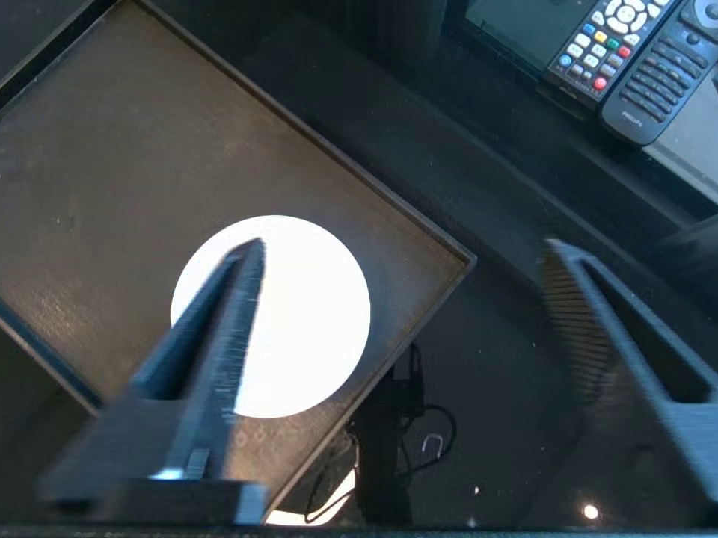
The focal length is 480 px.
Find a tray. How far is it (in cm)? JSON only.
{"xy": [126, 148], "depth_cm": 36.6}
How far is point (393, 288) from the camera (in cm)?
33.8
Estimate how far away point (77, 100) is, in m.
0.375
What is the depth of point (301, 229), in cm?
30.5
